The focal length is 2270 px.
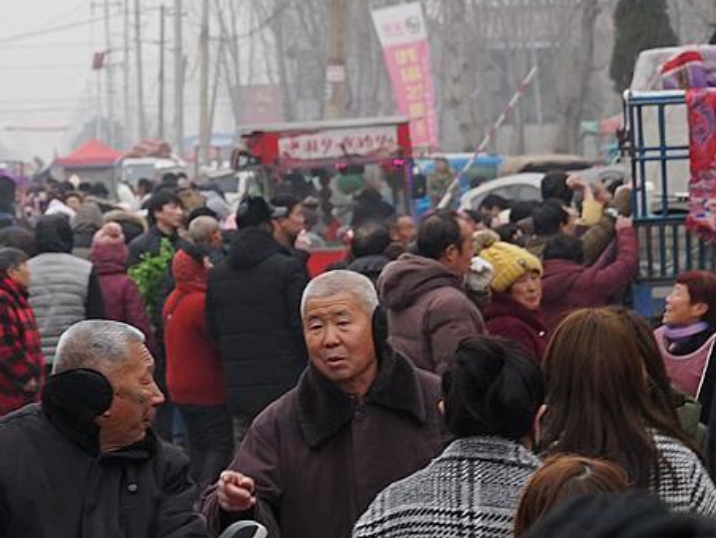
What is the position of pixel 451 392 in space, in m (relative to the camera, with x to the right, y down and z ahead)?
(0.20, 0.26, 4.83)

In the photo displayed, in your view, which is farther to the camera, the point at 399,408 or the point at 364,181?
the point at 364,181

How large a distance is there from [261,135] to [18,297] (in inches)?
488

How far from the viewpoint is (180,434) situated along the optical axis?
13.9 m

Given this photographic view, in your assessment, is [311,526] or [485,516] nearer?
[485,516]

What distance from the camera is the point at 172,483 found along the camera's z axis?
531cm

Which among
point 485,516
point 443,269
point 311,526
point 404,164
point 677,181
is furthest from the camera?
point 404,164

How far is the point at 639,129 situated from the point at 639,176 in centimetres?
26

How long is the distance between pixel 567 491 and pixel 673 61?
10812 millimetres

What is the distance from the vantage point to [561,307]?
11.9m

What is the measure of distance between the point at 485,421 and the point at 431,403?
3.51 ft

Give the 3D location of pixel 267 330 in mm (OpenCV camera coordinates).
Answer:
(-481, 329, 12082)

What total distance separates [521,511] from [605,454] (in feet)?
2.42

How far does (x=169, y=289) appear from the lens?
14825mm

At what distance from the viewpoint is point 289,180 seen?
81.0ft

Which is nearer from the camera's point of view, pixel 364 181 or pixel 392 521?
pixel 392 521

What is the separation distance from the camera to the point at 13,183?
39.4 m

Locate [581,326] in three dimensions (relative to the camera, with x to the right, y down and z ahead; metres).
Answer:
(0.50, 0.13, 5.07)

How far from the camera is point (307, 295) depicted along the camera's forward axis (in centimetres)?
591

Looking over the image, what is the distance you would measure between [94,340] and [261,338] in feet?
22.2

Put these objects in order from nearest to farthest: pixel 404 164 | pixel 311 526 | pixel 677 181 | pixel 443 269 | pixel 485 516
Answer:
pixel 485 516 → pixel 311 526 → pixel 443 269 → pixel 677 181 → pixel 404 164

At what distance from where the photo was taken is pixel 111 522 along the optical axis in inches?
202

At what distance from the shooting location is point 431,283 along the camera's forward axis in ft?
32.9
